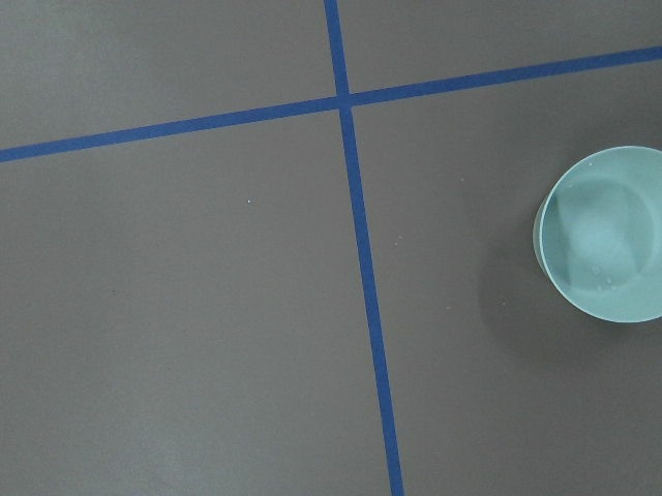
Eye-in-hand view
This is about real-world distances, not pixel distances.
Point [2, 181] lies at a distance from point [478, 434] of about 43.8 centimetres.
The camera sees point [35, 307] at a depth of 39.5 centimetres.
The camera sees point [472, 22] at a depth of 37.3 centimetres.
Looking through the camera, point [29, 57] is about 39.1 centimetres away.
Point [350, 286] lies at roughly 38.3 centimetres from the camera.
